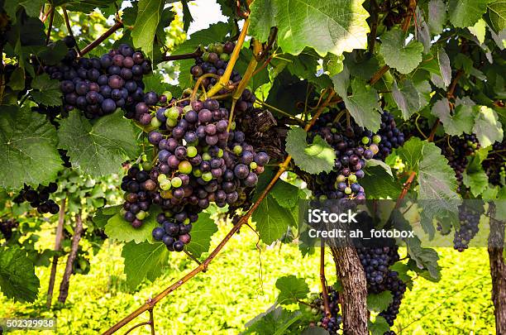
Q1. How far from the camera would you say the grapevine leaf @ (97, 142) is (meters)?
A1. 0.76 m

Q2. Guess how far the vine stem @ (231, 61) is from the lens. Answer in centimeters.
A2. 75 cm

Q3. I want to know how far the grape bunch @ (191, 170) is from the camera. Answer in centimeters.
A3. 73 cm

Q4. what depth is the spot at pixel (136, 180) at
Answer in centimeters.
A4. 80 cm

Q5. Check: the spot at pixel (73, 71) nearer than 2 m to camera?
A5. yes

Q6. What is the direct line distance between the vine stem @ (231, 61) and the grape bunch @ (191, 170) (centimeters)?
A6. 13 cm

